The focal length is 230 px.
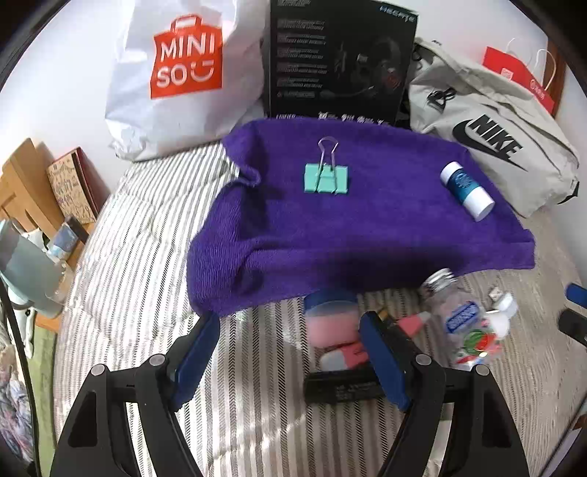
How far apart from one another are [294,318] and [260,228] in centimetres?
7.2

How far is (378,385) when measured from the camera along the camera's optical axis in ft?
0.351

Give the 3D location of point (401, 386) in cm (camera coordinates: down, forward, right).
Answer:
(4.5, 6.1, 3.8)

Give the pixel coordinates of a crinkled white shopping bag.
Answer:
[176, 73]

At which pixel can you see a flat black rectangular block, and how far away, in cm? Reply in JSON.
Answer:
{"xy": [343, 386], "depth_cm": 10.8}

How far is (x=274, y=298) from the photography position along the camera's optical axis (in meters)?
0.155

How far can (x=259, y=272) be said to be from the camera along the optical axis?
5.28 inches

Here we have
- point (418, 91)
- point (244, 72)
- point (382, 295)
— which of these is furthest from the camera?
point (418, 91)

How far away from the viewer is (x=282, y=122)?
0.803 ft

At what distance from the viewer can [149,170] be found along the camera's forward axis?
25.1 centimetres

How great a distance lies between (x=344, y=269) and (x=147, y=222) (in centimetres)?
19.8

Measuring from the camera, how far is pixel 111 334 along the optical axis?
0.133 metres

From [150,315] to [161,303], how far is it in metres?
0.013

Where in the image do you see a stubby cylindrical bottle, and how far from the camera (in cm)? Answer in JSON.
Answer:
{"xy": [467, 191], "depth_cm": 19.6}

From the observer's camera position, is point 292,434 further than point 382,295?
No

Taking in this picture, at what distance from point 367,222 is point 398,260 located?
2.50 inches

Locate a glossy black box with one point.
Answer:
(341,62)

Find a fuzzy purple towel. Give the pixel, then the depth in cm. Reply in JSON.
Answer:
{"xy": [349, 205], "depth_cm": 20.4}

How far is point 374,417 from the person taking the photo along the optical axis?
0.358 feet

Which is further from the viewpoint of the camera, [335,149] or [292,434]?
[335,149]

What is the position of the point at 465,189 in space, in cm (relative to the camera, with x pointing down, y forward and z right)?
(-7.6, 19.8, 20.6)

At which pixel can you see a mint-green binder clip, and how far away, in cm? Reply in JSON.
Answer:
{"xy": [326, 178], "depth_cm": 20.6}

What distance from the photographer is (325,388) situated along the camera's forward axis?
109 millimetres
